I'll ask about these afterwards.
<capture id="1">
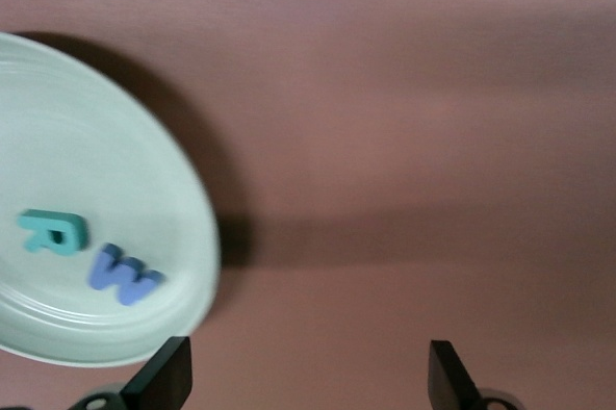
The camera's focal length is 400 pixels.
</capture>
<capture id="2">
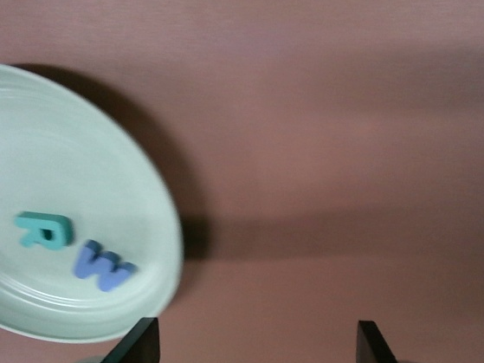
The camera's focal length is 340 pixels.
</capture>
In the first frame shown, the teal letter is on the left.
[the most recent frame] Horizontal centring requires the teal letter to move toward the right.
